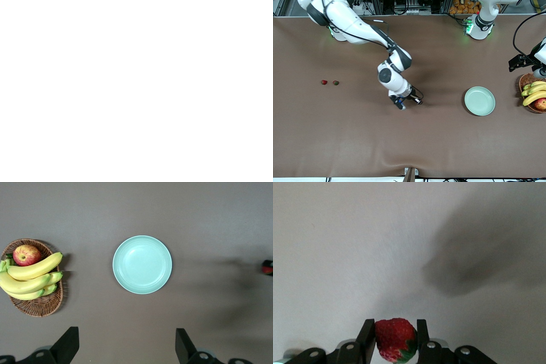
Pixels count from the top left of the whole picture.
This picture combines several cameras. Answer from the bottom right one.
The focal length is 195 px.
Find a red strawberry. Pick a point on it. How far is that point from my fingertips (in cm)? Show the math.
Where the fingertips would meet: at (396, 329), depth ≈ 16.4 cm
Red strawberry: at (394, 339), depth ≈ 14.0 cm
Forward = object depth − fingertip depth = 14.0 − 16.4 = -2.4 cm
Right of the fingertips ≈ 0.1 cm
Down from the fingertips ≈ -0.1 cm
Straight-line distance = √(forward² + right² + down²) = √((-2.4)² + 0.1² + (-0.1)²) = 2.4 cm
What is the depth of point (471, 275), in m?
0.18
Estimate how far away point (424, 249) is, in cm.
18.4
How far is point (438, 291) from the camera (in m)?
0.20
